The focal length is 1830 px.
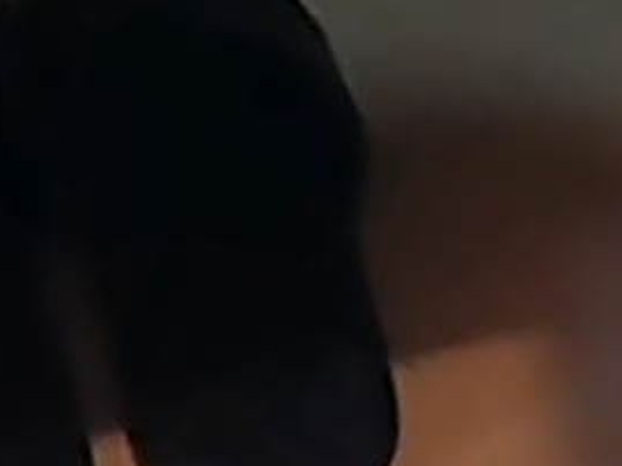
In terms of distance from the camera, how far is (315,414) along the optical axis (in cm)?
61.6

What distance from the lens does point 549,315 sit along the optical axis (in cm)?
71.4

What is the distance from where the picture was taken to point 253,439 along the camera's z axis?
0.609 metres

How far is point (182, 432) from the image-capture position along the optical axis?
0.610 m

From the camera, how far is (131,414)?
2.005 ft

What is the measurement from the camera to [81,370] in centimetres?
61.1

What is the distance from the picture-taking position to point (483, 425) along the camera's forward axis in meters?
0.652

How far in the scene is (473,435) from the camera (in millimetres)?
650
